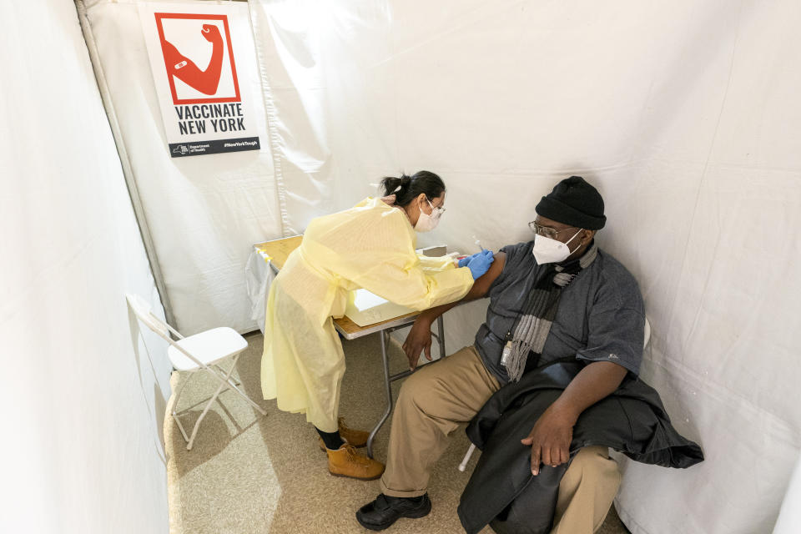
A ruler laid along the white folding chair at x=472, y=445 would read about 0.83 metres.
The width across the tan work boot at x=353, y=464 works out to 0.11 metres.
